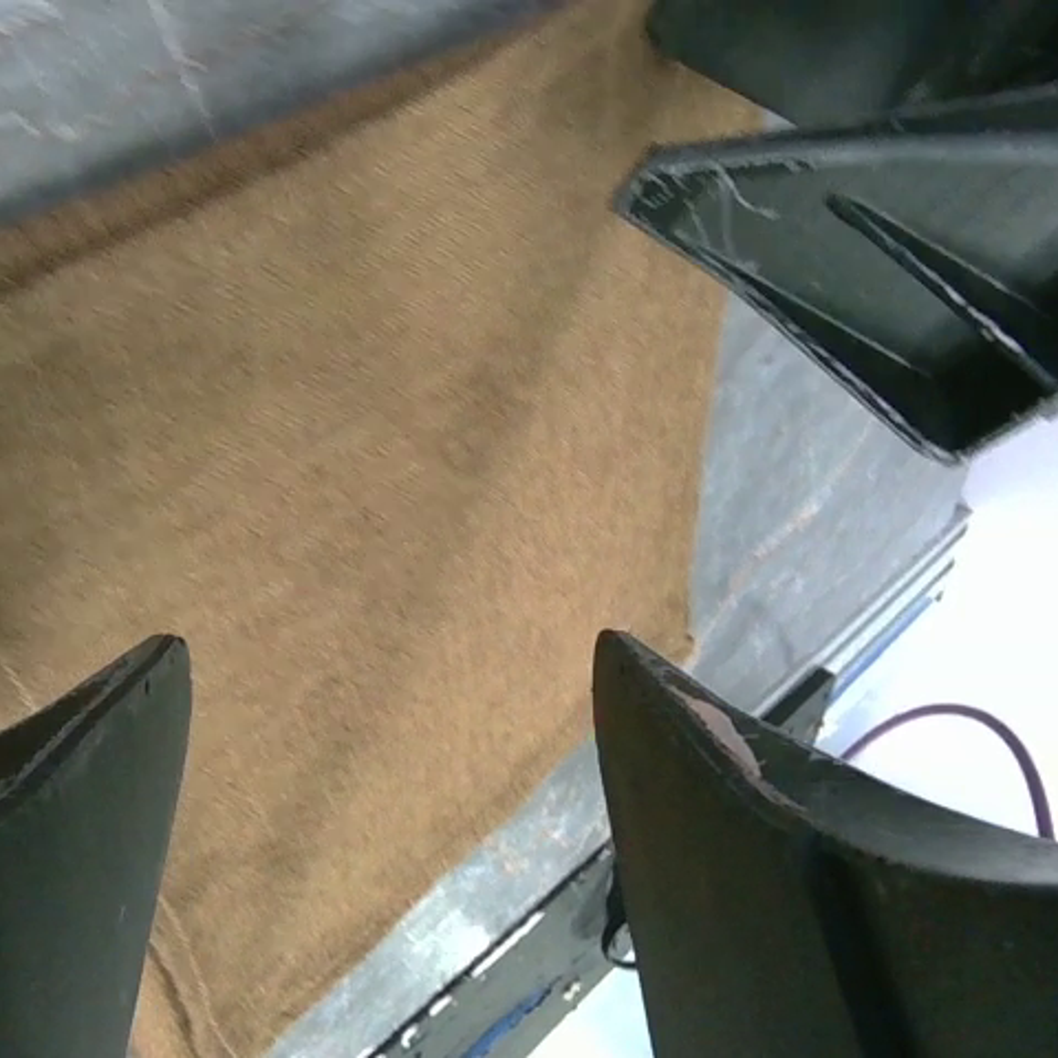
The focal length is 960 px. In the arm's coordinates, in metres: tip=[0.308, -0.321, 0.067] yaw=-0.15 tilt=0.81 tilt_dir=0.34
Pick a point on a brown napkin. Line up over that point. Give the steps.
Brown napkin: at (303, 439)
Spot straight below the gripper: (189, 520)
Offset right in the image ~ 0.028 m
Offset up in the image ~ 0.008 m
Image right, in the arm's axes = (cos(yaw), sin(yaw)) = (cos(-0.15), sin(-0.15)) = (0.989, -0.149)
Image up, in the arm's axes = (-sin(yaw), cos(yaw)) = (0.149, 0.989)
Move = offset right * image right + offset up * image up = 0.028 * (0.989, -0.149) + 0.008 * (0.149, 0.989) = (0.029, 0.004) m
New position = tip + move = (0.308, -0.321) + (0.029, 0.004) = (0.337, -0.317) m
Distance to move = sqrt(0.029**2 + 0.004**2) = 0.029 m
Lined up before the move (within 0.02 m)? 0.029 >= 0.02, so no
